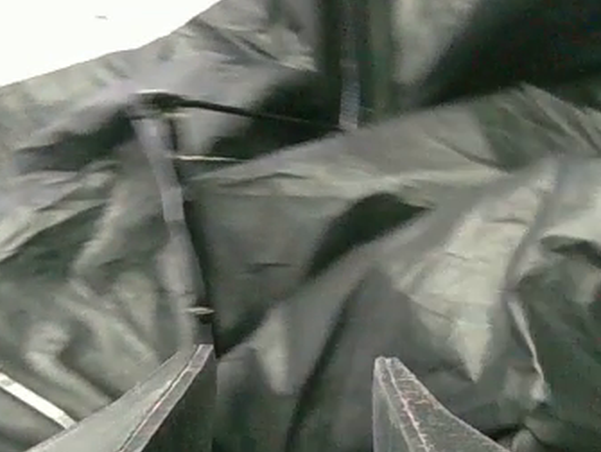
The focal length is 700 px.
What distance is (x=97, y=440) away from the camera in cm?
9.3

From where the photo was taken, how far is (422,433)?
0.314ft

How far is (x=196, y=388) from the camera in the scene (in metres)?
0.124

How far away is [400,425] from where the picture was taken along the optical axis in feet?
0.331
